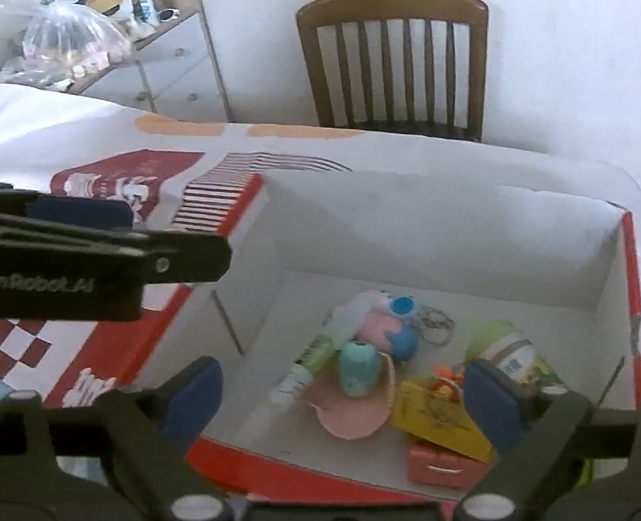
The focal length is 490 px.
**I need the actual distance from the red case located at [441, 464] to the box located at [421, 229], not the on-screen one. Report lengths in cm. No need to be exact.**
roughly 17 centimetres

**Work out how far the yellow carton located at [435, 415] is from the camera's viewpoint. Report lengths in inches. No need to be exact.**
roughly 11 inches

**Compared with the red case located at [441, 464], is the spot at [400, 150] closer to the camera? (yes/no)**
no

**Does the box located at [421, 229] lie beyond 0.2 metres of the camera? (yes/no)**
yes

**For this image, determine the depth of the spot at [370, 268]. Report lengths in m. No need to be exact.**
roughly 0.41 metres

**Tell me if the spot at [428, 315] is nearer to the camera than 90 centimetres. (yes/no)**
yes

